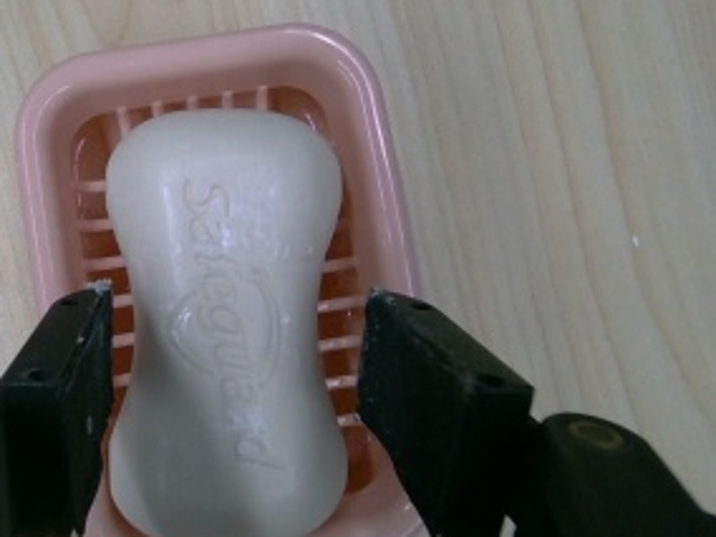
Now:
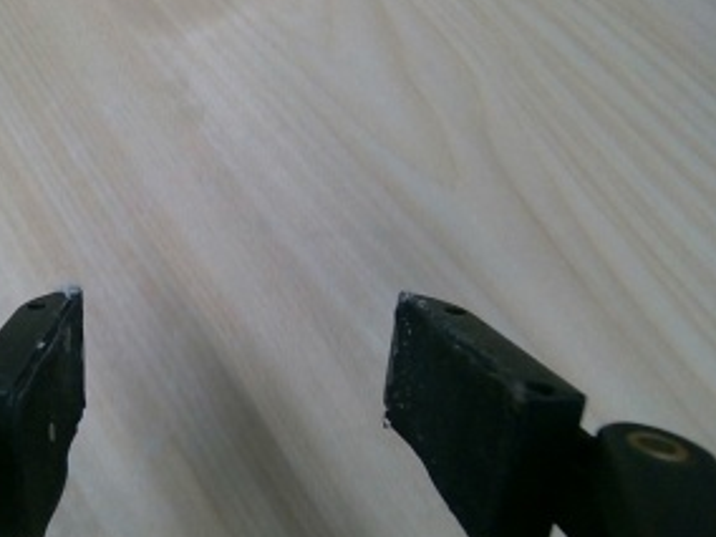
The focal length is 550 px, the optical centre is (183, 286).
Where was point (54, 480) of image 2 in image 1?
on the gripper
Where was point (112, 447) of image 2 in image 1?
out of view
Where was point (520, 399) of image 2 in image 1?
on the gripper
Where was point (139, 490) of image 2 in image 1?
out of view
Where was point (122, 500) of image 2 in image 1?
out of view
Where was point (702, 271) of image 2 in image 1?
out of view
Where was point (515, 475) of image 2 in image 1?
on the gripper
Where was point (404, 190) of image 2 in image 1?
out of view
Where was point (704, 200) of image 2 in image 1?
out of view
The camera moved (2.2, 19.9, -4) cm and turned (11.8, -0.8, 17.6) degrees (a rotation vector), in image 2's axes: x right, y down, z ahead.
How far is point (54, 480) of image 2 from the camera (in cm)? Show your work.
Same point in image 1: it moves with the camera, so can't triangulate
Estimated depth ≈ 8.1 cm
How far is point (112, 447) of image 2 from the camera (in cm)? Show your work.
Same point in image 1: out of view, so can't triangulate
Estimated depth ≈ 14.1 cm
